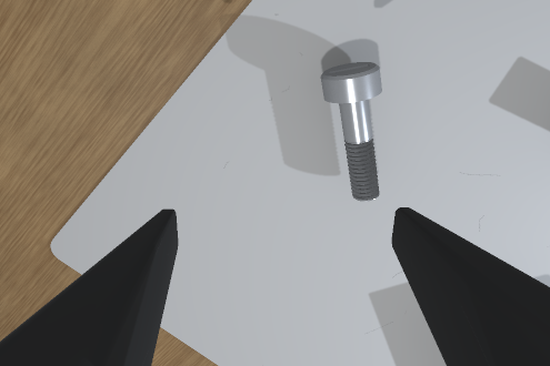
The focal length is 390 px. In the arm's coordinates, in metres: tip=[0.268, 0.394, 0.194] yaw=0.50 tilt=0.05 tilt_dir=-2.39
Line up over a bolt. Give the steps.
Bolt: pixel (356, 121)
Going straight down, the gripper lands at: (277, 103)
Error right in the image ≈ 0.041 m
Error up in the image ≈ -0.003 m
Image right, in the arm's axes = (cos(yaw), sin(yaw)) = (cos(0.50), sin(0.50)) = (0.878, 0.479)
Image up, in the arm's axes = (-sin(yaw), cos(yaw)) = (-0.479, 0.878)
Move = error right × image right + error up × image up = 0.041 × (0.878, 0.479) + (-0.003) × (-0.479, 0.878) = (0.037, 0.017) m
Goal = tip + move = (0.268, 0.394) + (0.037, 0.017) = (0.305, 0.411) m
Distance to move = √(0.037² + 0.017²) = 0.041 m
Lined up before the move (within 0.02 m)? 0.041 ≥ 0.02, so no
